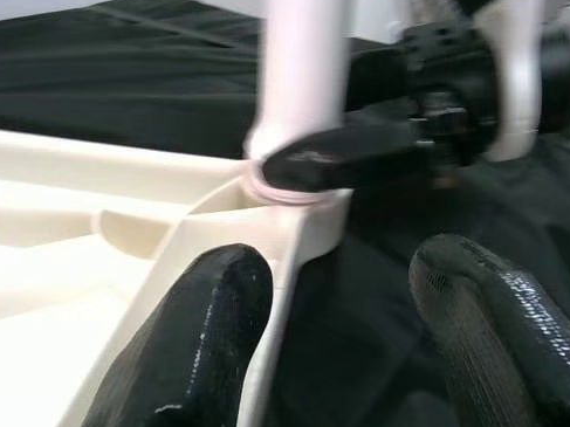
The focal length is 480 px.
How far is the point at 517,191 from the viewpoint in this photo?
311 mm

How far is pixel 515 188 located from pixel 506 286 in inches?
10.85

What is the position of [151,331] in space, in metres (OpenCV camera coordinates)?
(-0.019, 0.017, 0.066)

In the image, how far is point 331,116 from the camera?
0.21 meters

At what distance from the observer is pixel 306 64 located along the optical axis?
0.653 ft

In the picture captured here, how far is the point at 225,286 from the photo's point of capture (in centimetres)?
7.6

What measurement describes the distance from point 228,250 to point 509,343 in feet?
0.17

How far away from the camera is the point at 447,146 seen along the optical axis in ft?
0.67

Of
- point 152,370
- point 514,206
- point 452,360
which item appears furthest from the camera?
point 514,206

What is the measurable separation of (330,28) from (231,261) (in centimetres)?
14.2

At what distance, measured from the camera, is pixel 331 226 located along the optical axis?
0.742ft

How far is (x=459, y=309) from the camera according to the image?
7.7 centimetres

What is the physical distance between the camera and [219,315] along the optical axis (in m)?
0.07

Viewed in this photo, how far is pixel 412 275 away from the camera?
0.340 feet

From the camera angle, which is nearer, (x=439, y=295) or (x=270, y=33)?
(x=439, y=295)

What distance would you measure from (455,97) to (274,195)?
0.09m

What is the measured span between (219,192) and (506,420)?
161 mm

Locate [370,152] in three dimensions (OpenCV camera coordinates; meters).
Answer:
(0.034, -0.024, 0.187)

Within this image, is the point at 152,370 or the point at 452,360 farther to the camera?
the point at 452,360

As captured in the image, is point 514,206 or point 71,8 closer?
point 514,206

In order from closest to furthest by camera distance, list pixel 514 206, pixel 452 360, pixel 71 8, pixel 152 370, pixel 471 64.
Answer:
pixel 152 370
pixel 452 360
pixel 471 64
pixel 514 206
pixel 71 8

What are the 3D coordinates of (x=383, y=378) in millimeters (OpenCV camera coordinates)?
(41, 69, 196)

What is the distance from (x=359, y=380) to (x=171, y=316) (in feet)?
0.48
